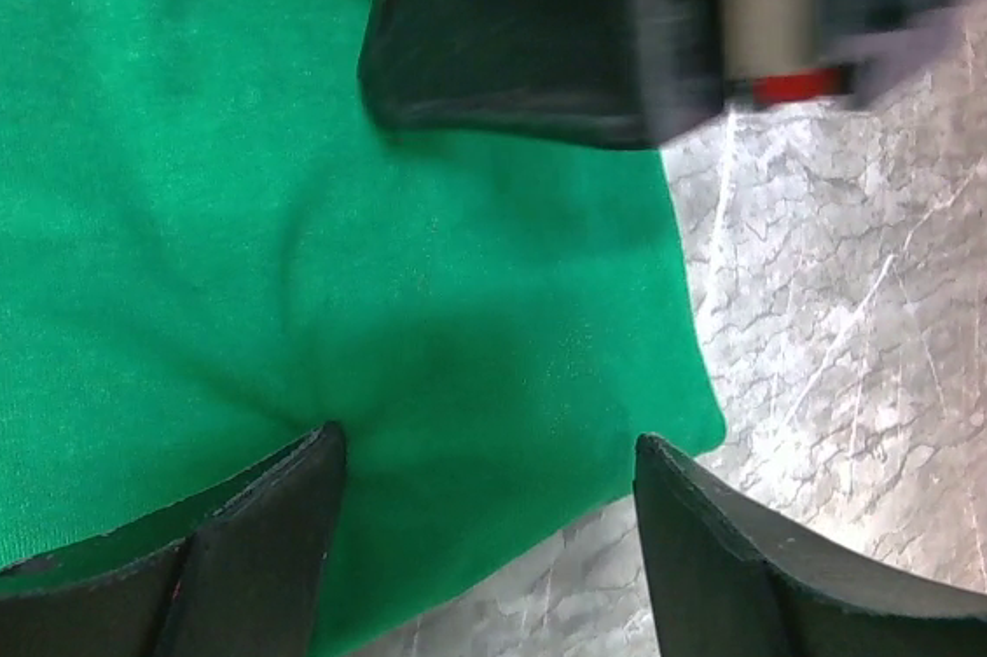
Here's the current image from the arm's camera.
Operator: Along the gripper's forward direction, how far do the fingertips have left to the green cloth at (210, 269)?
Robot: around 0.021m
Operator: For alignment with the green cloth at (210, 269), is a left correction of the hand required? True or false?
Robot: true
